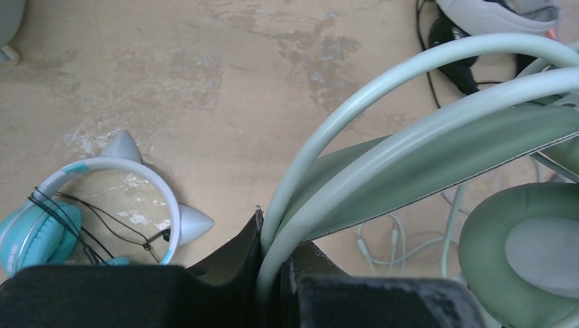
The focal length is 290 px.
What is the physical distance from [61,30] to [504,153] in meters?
0.51

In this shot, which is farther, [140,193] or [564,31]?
[564,31]

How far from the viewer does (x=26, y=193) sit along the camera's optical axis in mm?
364

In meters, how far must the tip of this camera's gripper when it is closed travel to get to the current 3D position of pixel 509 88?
0.11

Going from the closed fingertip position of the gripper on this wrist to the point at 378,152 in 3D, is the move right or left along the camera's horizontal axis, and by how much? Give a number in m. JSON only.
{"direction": "right", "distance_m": 0.033}

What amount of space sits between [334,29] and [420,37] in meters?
0.14

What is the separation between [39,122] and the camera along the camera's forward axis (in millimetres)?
372

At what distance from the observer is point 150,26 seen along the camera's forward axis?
0.40 metres

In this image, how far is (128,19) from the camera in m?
0.40

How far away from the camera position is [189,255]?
1.283 ft

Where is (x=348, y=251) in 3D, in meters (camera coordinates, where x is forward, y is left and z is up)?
(0.427, -0.080, -0.123)

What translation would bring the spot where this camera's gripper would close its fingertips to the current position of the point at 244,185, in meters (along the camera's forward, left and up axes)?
(0.261, 0.061, -0.001)

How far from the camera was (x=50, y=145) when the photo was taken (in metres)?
0.37

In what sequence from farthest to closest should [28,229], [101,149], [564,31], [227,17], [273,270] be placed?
[564,31] > [227,17] > [101,149] > [28,229] > [273,270]

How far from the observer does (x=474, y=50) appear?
99 millimetres

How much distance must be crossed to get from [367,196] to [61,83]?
446 millimetres

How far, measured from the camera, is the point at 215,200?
0.40 metres

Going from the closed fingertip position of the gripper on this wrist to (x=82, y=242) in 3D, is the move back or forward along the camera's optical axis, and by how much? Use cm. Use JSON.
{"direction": "forward", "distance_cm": 16.3}

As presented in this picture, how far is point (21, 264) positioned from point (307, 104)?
37.7cm

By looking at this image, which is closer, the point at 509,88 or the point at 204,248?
the point at 509,88

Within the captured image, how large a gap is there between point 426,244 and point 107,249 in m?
0.45

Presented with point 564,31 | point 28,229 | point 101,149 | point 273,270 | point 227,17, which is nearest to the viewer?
point 273,270

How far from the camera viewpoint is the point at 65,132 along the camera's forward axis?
0.38 metres

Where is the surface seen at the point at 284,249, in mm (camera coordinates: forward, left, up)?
(96, 3, -27)

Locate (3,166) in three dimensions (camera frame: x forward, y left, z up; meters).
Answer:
(0.363, 0.362, 0.001)

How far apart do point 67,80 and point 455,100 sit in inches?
22.28
